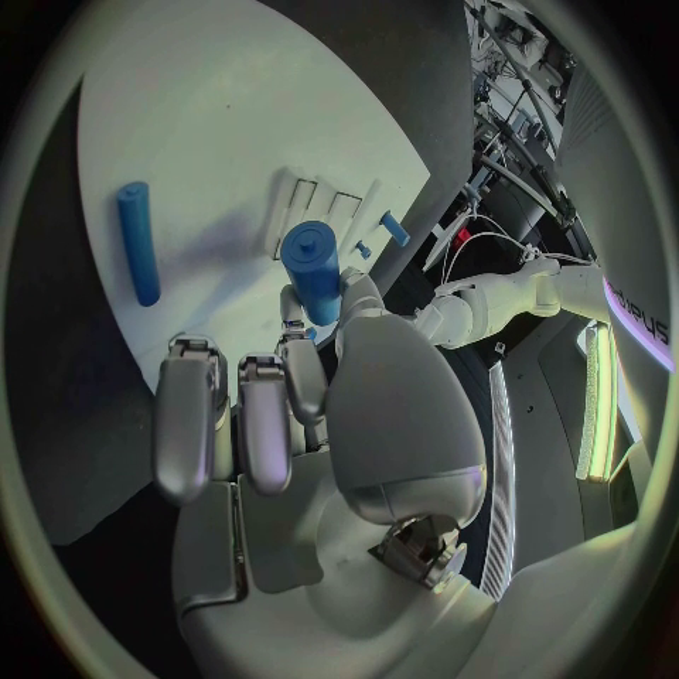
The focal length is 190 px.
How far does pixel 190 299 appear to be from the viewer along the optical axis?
110mm

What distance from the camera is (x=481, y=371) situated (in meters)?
2.259

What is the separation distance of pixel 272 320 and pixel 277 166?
150 mm

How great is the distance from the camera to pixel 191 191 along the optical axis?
6.8cm

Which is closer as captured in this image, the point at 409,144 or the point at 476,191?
the point at 409,144

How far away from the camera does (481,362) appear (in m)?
2.390

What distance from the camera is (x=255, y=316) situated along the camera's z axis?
191 millimetres

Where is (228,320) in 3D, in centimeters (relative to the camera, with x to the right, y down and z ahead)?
(-9.7, -1.4, 15.9)

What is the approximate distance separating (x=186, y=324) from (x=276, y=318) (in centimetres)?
11.8

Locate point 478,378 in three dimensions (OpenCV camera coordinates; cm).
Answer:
(190.5, 41.6, 208.4)

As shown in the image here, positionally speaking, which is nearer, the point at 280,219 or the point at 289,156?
the point at 289,156

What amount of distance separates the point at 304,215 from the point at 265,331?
13.8cm

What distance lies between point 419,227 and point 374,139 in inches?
14.57

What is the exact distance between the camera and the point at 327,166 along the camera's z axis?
0.120 m

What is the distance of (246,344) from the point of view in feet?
0.704

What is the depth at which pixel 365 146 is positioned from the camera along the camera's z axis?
127 millimetres

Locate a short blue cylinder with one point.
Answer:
(314, 268)

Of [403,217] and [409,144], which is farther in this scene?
[403,217]
